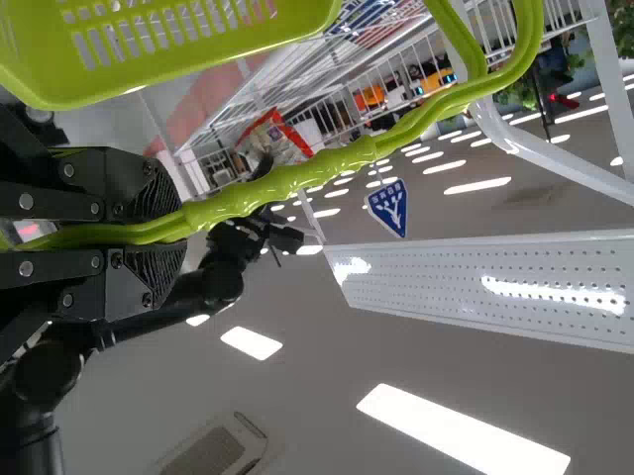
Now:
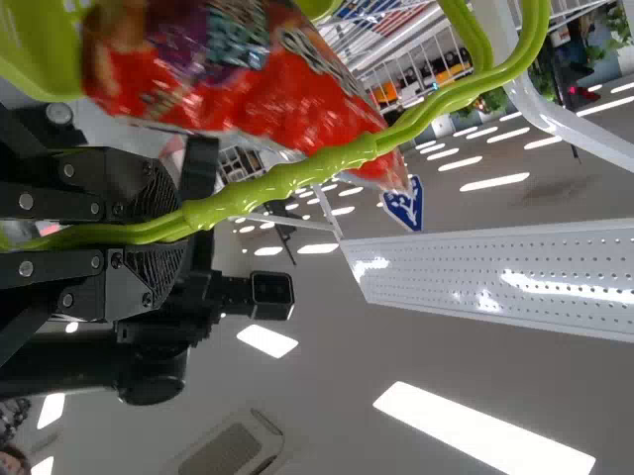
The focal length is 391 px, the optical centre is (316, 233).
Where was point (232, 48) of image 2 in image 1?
moved
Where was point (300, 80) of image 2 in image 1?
moved
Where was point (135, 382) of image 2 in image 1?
moved
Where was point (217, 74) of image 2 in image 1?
moved
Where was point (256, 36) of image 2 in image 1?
moved
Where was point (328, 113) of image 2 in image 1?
moved
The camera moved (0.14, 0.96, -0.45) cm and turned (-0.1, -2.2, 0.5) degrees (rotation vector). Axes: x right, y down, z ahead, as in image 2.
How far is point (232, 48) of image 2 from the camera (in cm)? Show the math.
In image 1: it moved, so can't triangulate
Estimated depth ≈ 20.1 cm
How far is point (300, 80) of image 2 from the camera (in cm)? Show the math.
In image 1: it moved, so can't triangulate
Estimated depth ≈ 20.6 cm
